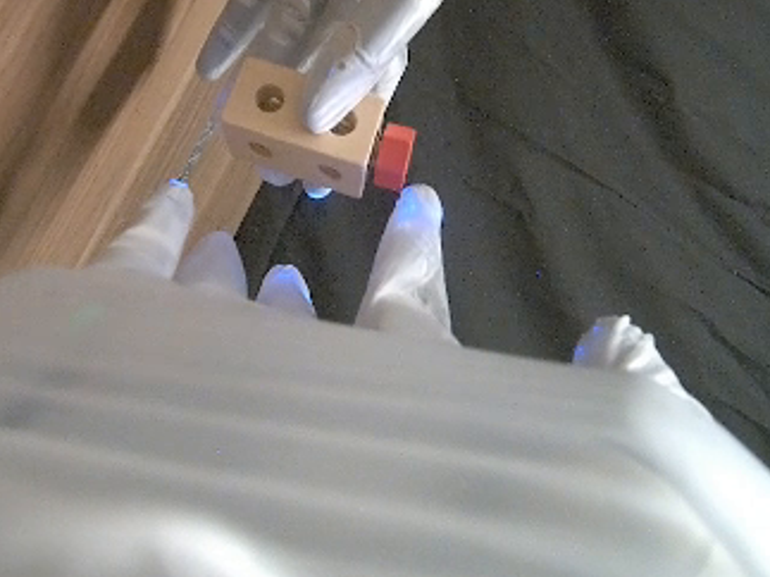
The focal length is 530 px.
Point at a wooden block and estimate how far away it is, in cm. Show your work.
Location: (289, 122)
Endpoints: (225, 106), (370, 151)
Size in the image = √((370 - 225)² + (151 - 106)²) = 152 px
Real size ≈ 5.4 cm
Distance from the camera = focal length · real size / size in the image = 530 · 5.4 / 152 = 18.8 cm
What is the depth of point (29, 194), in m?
0.26
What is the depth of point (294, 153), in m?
0.20
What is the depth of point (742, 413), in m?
0.70
